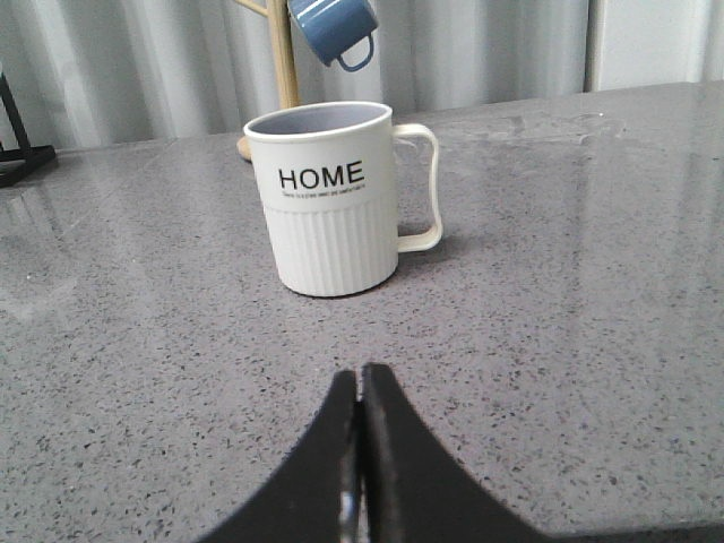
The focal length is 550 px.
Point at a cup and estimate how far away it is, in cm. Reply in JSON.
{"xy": [334, 197], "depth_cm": 28.3}
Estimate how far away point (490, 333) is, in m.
0.265
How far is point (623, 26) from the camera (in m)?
0.686
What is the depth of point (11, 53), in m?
0.677
